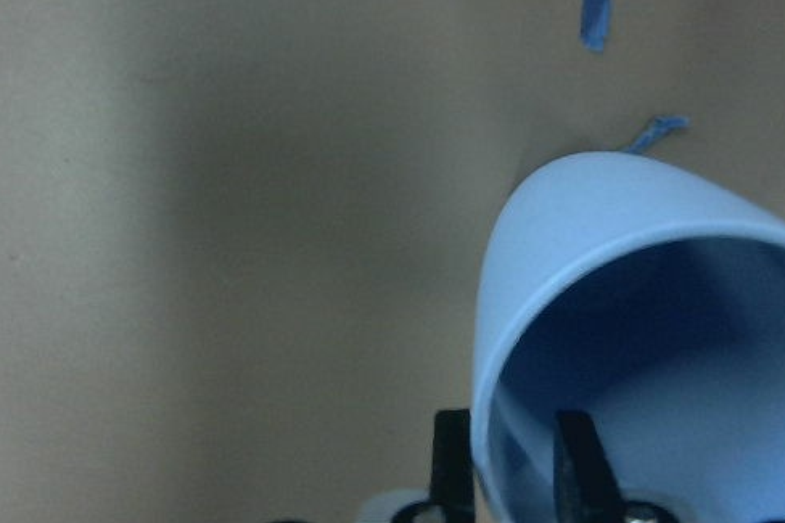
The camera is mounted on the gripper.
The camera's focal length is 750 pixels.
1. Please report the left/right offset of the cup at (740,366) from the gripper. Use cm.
5.8 cm to the right
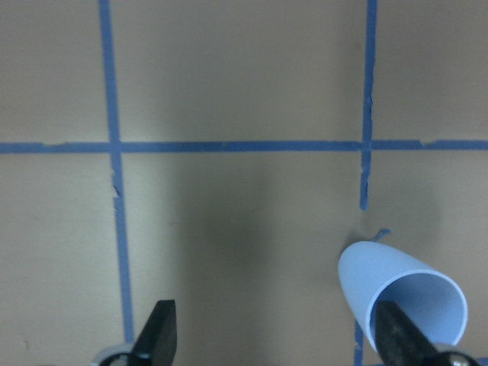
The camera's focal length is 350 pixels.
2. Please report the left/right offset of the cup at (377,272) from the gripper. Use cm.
9.0 cm to the right
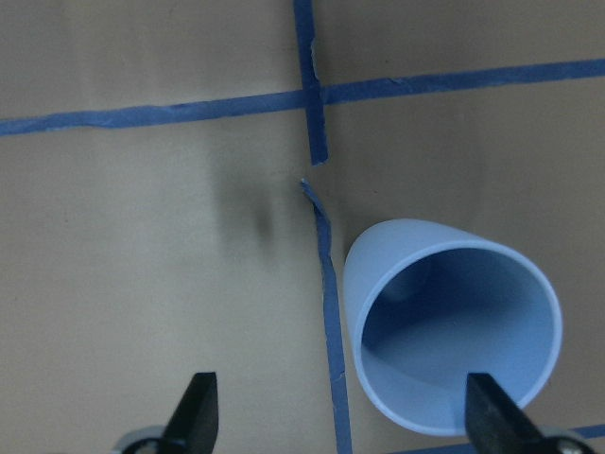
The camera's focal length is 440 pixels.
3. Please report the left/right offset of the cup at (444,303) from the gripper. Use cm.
6.6 cm to the right
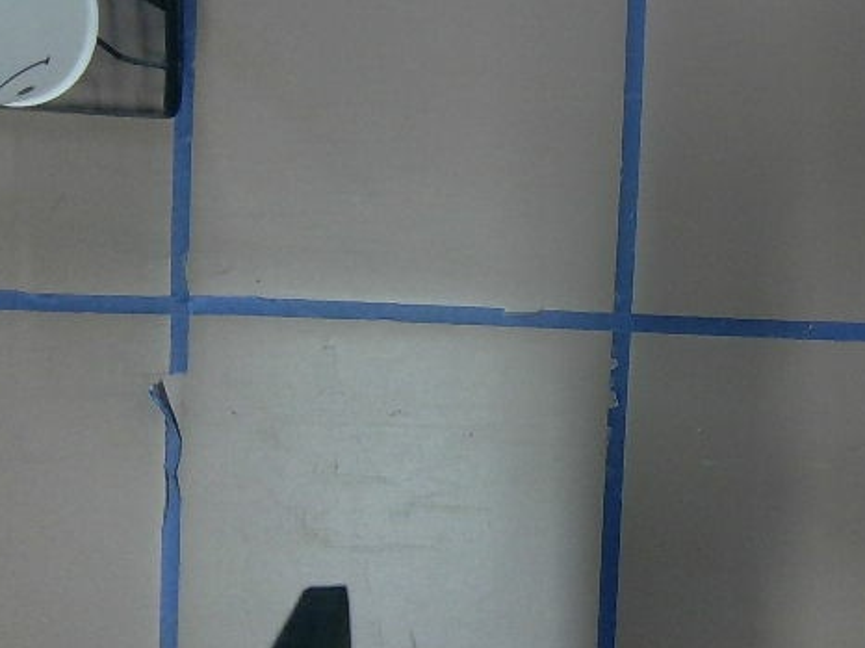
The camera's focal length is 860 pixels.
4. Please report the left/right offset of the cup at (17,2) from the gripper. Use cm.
22.1 cm to the left
